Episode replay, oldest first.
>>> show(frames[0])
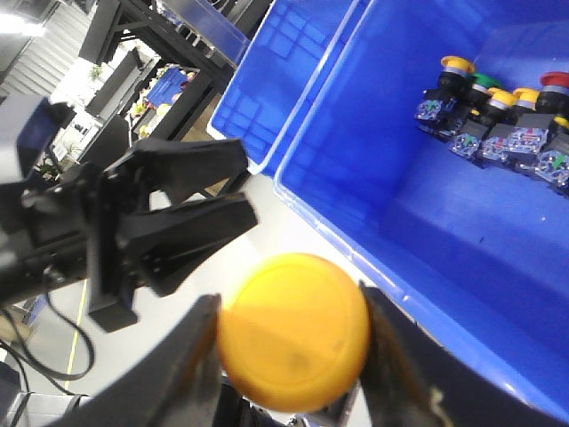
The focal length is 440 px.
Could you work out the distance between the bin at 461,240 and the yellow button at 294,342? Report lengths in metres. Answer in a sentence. The distance from the bin at 461,240 to the yellow button at 294,342 is 0.41 meters.
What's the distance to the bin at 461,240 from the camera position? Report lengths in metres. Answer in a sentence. The bin at 461,240 is at a depth of 0.46 meters.
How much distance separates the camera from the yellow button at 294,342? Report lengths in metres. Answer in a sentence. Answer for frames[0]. The distance between the lens and the yellow button at 294,342 is 0.10 meters.
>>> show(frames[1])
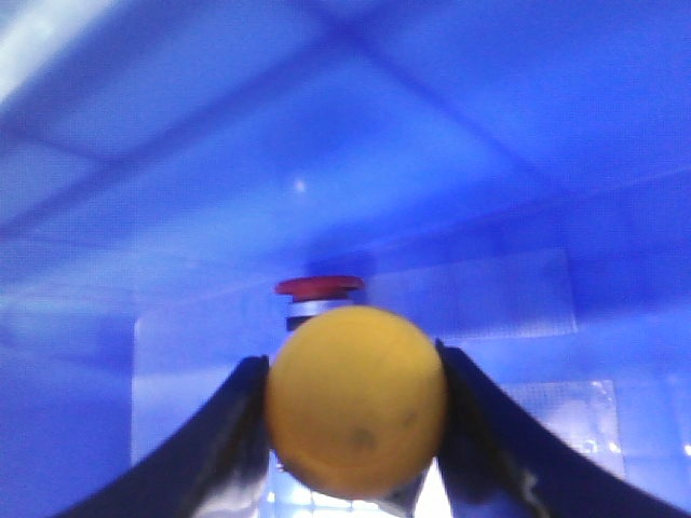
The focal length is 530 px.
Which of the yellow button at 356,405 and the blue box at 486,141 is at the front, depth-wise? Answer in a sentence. Of the yellow button at 356,405 and the blue box at 486,141, the lower depth value goes to the yellow button.
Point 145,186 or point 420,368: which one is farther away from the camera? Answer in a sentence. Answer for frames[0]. When point 145,186 and point 420,368 are compared by camera distance, the farther is point 145,186.
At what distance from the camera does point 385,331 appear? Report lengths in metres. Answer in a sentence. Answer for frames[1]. Measured from the camera, point 385,331 is 0.11 meters away.
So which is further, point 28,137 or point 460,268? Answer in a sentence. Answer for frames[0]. Out of point 28,137 and point 460,268, the one further from the camera is point 460,268.
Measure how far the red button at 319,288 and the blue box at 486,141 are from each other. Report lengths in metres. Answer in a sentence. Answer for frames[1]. The distance of the red button at 319,288 from the blue box at 486,141 is about 0.10 meters.
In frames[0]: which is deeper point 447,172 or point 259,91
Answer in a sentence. Ranking point 447,172 and point 259,91 by depth, the farther comes out as point 259,91.
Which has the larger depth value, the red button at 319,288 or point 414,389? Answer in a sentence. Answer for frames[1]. Of the red button at 319,288 and point 414,389, the one sitting further away is the red button at 319,288.
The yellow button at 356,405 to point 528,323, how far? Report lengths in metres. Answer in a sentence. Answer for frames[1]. Between the yellow button at 356,405 and point 528,323, the distance is 0.11 meters.
